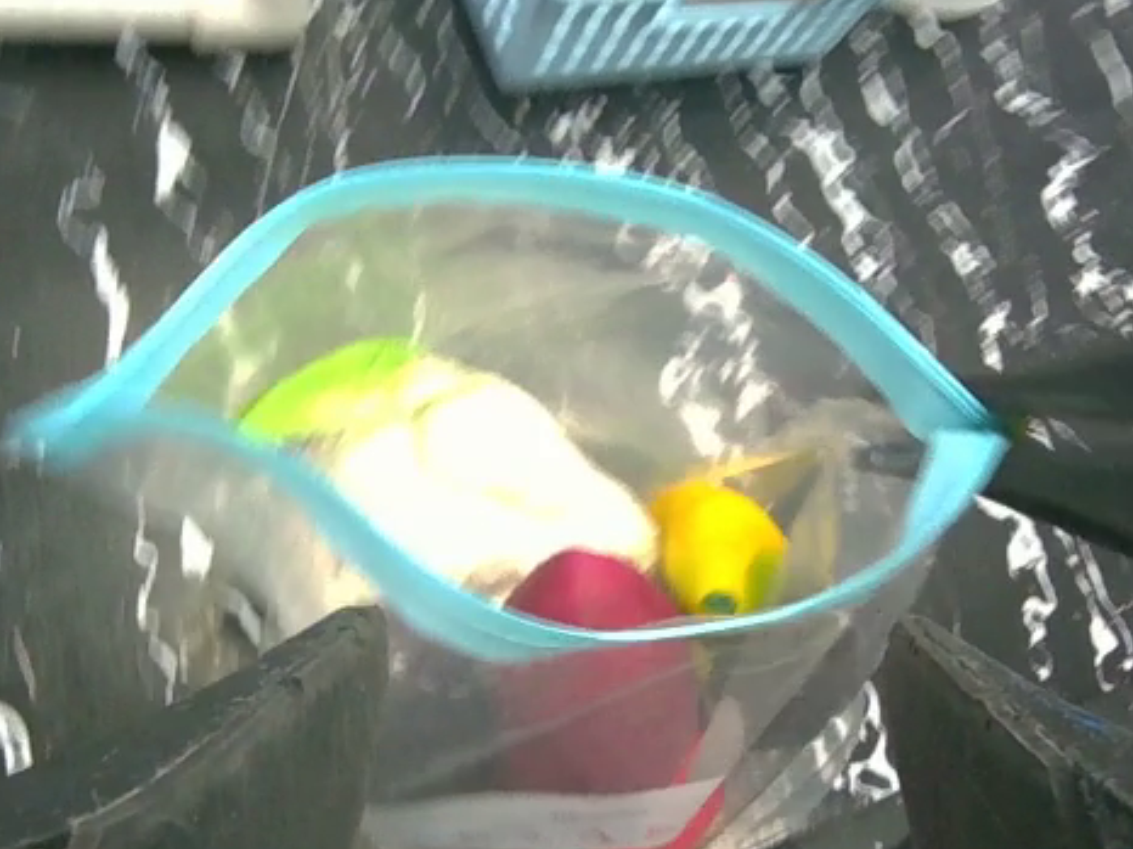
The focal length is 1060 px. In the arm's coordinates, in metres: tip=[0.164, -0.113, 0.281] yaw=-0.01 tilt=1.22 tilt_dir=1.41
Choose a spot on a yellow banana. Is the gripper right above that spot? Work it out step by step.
Yellow banana: pixel (723, 548)
Where the gripper would land: (490, 699)
Error right in the picture ≈ 0.058 m
Error up in the picture ≈ 0.041 m
Picture right, in the arm's axes = (cos(yaw), sin(yaw)) = (cos(-0.01), sin(-0.01)) = (1.000, -0.010)
Picture up, in the arm's axes = (-sin(yaw), cos(yaw)) = (0.010, 1.000)
Move = error right · picture right + error up · picture up = 0.058 · (1.000, -0.010) + 0.041 · (0.010, 1.000) = (0.058, 0.040) m
Goal = tip + move = (0.164, -0.113) + (0.058, 0.040) = (0.222, -0.073) m
Length of the move = √(0.058² + 0.040²) = 0.070 m
Lined up (within 0.02 m)? 0.070 ≥ 0.02, so no
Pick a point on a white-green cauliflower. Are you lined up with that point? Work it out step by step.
White-green cauliflower: pixel (451, 475)
Where the gripper would land: (490, 699)
Error right in the picture ≈ -0.005 m
Error up in the picture ≈ 0.061 m
Picture right, in the arm's axes = (cos(yaw), sin(yaw)) = (cos(-0.01), sin(-0.01)) = (1.000, -0.010)
Picture up, in the arm's axes = (-sin(yaw), cos(yaw)) = (0.010, 1.000)
Move = error right · picture right + error up · picture up = -0.005 · (1.000, -0.010) + 0.061 · (0.010, 1.000) = (-0.004, 0.061) m
Goal = tip + move = (0.164, -0.113) + (-0.004, 0.061) = (0.160, -0.052) m
Length of the move = √((-0.004)² + 0.061²) = 0.061 m
Lined up (within 0.02 m)? 0.061 ≥ 0.02, so no
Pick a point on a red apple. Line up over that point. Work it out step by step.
Red apple: pixel (599, 689)
Where the gripper would land: (490, 699)
Error right in the picture ≈ 0.020 m
Error up in the picture ≈ 0.002 m
Picture right, in the arm's axes = (cos(yaw), sin(yaw)) = (cos(-0.01), sin(-0.01)) = (1.000, -0.010)
Picture up, in the arm's axes = (-sin(yaw), cos(yaw)) = (0.010, 1.000)
Move = error right · picture right + error up · picture up = 0.020 · (1.000, -0.010) + 0.002 · (0.010, 1.000) = (0.020, 0.002) m
Goal = tip + move = (0.164, -0.113) + (0.020, 0.002) = (0.184, -0.111) m
Length of the move = √(0.020² + 0.002²) = 0.02010 m
Lined up before moving (within 0.02 m)? 0.02010 ≥ 0.02, so no
